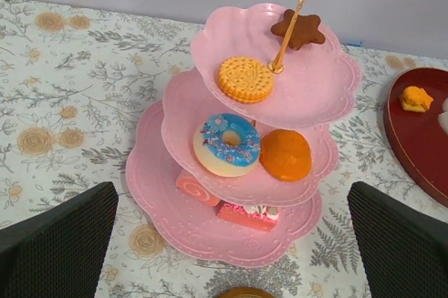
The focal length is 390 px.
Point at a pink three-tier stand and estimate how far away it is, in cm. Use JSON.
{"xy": [309, 101], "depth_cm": 34.3}
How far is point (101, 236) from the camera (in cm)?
13.1
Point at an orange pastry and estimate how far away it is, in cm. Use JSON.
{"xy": [244, 76], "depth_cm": 32.8}
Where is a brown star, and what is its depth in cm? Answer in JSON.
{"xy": [307, 35], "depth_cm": 37.1}
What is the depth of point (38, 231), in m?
0.092
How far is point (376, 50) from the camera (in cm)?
76.7
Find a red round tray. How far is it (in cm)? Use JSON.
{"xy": [441, 165], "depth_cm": 64.7}
